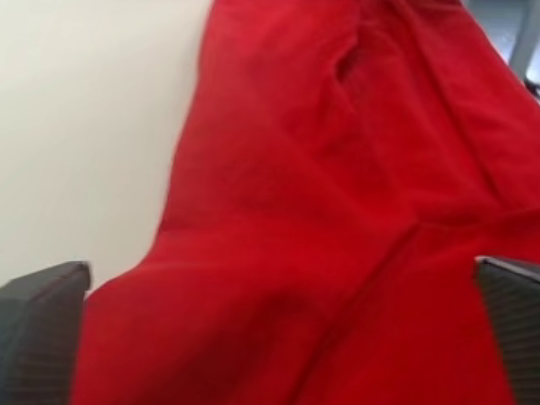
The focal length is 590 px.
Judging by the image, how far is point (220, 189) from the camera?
23.9 centimetres

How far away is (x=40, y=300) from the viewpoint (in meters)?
0.074

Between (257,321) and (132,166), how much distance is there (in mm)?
120

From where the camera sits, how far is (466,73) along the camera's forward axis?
1.091ft

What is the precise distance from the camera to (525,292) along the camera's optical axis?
0.288ft

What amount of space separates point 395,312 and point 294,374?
43mm

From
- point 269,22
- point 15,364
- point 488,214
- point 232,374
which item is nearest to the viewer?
point 15,364

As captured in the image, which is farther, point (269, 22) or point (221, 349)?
point (269, 22)

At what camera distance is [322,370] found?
6.84 inches

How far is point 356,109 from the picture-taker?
0.972 feet

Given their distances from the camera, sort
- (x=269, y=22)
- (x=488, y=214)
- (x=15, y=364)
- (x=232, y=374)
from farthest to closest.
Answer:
(x=269, y=22)
(x=488, y=214)
(x=232, y=374)
(x=15, y=364)

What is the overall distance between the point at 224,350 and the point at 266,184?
88 millimetres

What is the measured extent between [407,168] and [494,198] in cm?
3.7

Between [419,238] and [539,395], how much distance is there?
0.433ft

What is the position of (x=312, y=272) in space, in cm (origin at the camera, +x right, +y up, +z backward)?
(1.4, -2.4, -20.2)

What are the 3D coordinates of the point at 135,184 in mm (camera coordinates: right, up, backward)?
(-60, 8, -258)

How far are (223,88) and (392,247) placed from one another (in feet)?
0.446

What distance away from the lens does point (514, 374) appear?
0.090 metres

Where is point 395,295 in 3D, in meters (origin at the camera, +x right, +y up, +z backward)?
(0.041, -0.031, -0.196)

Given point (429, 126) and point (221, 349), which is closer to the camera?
point (221, 349)

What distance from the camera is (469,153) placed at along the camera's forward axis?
274 mm

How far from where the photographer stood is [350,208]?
23.4 cm

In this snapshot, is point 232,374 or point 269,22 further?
point 269,22
